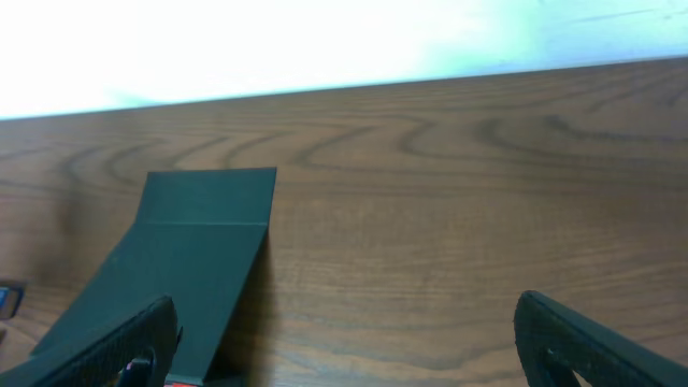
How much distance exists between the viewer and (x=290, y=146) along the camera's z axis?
46.3 cm

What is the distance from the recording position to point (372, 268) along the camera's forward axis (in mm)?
381

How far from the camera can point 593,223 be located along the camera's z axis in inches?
13.64

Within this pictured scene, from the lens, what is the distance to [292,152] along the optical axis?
1.509ft

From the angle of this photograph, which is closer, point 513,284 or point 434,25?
point 513,284

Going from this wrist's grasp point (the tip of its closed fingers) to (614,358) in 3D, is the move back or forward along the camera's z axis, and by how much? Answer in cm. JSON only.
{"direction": "back", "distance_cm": 3.4}

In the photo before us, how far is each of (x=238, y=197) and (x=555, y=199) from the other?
0.37 metres

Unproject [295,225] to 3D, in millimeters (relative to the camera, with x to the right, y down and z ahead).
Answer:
(-55, 40, 421)

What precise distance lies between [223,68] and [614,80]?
49.5cm

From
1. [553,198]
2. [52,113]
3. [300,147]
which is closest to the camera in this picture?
[553,198]

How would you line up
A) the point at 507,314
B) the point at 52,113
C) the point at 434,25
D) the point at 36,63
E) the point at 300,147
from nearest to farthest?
the point at 507,314 < the point at 434,25 < the point at 300,147 < the point at 36,63 < the point at 52,113

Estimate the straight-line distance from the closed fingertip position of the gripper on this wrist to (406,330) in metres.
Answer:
0.28

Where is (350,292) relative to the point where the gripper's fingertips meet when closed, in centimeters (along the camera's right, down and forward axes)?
(1.1, 7.4, 28.2)

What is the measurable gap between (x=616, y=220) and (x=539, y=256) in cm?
8.3

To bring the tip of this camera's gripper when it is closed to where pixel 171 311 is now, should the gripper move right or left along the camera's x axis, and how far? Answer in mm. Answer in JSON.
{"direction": "left", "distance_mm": 45}

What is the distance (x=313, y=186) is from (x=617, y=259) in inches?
12.77

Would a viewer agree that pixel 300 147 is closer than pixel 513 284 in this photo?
No

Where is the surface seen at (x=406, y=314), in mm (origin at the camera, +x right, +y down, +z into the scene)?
(68, 126, 356)

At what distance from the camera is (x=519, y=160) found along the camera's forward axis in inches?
15.22

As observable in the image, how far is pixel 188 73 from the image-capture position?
509 millimetres

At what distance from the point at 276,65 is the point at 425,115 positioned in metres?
0.21

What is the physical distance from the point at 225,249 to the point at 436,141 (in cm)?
28.1

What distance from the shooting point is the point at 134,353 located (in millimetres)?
76

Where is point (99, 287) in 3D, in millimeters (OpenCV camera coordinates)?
(-276, 110, 396)

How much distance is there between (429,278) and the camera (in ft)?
1.20

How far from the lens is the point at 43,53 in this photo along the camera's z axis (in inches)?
19.64

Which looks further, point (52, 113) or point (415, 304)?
point (52, 113)
